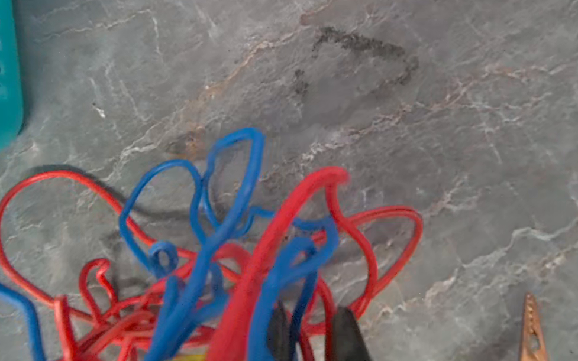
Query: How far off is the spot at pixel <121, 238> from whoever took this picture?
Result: 18.3 cm
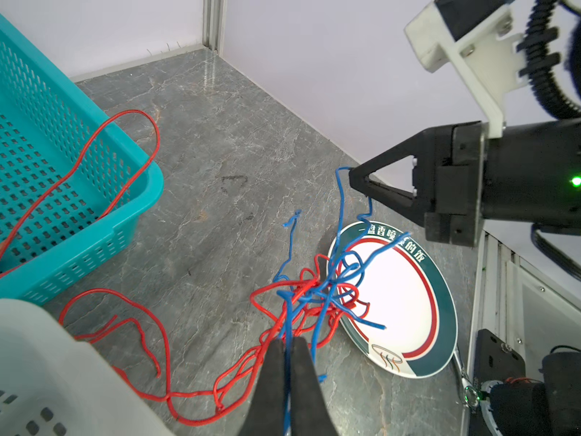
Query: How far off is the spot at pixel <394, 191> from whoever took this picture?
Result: 20.6 cm
